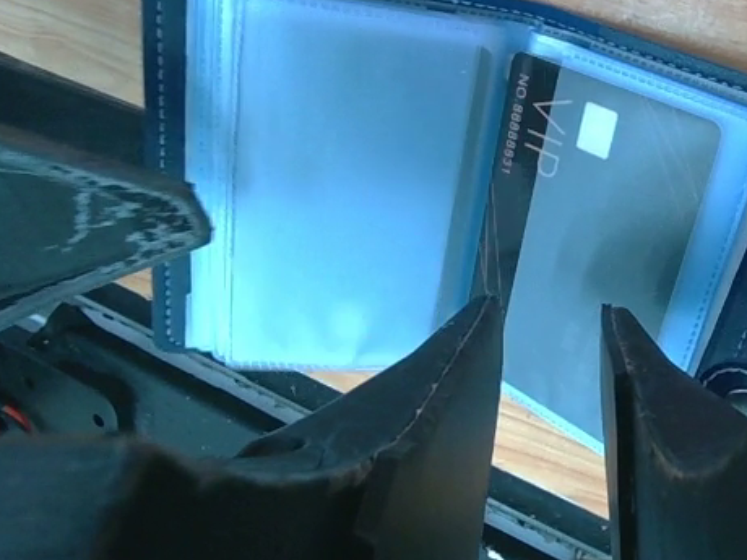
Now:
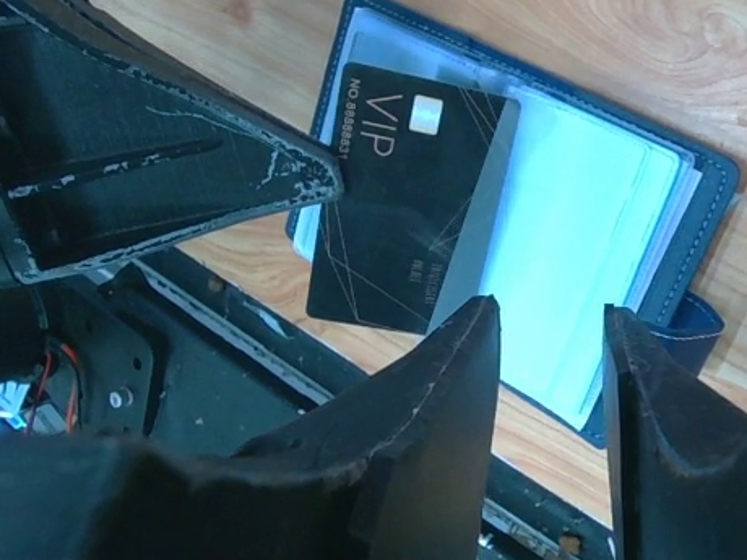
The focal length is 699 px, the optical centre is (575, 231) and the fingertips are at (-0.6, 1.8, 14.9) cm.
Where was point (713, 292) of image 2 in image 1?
out of view
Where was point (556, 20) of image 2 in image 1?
out of view
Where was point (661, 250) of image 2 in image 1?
[743, 238]
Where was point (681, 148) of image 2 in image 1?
out of view
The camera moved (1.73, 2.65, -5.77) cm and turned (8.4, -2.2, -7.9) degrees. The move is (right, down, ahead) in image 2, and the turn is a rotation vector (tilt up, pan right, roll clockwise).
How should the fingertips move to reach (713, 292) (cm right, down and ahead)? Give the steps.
In image 1: out of view, so can't triangulate
Estimated depth ≈ 21.2 cm
Right of the camera = (x − centre x) × depth ÷ focal length = (713 − 575) × 21.2 ÷ 699 = 4.2 cm
Down from the camera = (y − centre y) × depth ÷ focal length = (292 − 231) × 21.2 ÷ 699 = 1.9 cm
From the fingertips = (right, down, depth) − fingertips = (4.2, 1.9, 21.2) − (-0.6, 1.8, 14.9) = (4.8, 0.1, 6.3) cm
Between the fingers? no
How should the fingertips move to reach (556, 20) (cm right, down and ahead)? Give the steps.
In image 1: out of view, so can't triangulate
Estimated depth ≈ 22.3 cm
Right of the camera = (x − centre x) × depth ÷ focal length = (556 − 575) × 22.3 ÷ 699 = -0.6 cm
Down from the camera = (y − centre y) × depth ÷ focal length = (20 − 231) × 22.3 ÷ 699 = -6.7 cm
From the fingertips = (right, down, depth) − fingertips = (-0.6, -6.7, 22.3) − (-0.6, 1.8, 14.9) = (0.0, -8.5, 7.4) cm
Between the fingers? no
